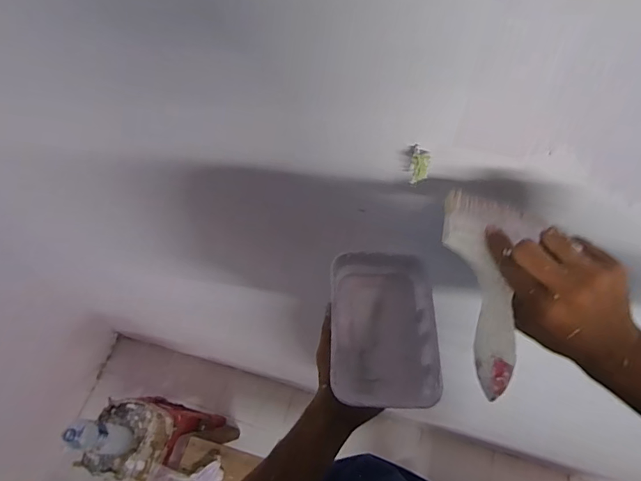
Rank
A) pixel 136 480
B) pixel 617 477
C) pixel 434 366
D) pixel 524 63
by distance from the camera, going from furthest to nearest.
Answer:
pixel 617 477, pixel 136 480, pixel 434 366, pixel 524 63

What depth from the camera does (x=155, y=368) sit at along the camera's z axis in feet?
6.00

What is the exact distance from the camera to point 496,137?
365 millimetres

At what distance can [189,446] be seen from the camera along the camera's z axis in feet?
4.40

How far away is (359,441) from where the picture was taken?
1.71 meters

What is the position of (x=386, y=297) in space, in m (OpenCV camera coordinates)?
(0.081, 0.070, 0.529)

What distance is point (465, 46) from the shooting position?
0.996 feet

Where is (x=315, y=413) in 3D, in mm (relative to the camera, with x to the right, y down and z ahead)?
(-6, 196, 487)

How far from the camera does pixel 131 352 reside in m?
1.84

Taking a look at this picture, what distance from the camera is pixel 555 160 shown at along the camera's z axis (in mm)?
367

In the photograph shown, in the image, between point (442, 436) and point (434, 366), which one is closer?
point (434, 366)

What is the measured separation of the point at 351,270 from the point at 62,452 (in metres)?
1.83

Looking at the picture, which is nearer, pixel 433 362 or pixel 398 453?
pixel 433 362

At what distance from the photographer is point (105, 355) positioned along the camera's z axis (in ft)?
5.93

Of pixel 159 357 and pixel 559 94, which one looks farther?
pixel 159 357

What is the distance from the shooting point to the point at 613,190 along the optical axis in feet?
1.22

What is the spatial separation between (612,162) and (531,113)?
8.1 centimetres

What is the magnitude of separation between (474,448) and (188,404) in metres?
1.18

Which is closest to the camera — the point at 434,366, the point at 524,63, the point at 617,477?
the point at 524,63

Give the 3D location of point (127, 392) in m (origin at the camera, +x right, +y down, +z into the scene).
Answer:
(-0.808, 0.639, 1.797)

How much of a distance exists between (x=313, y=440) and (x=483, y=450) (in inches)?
60.34

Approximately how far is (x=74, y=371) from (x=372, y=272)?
5.259 feet

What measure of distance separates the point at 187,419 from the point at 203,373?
1.231 ft
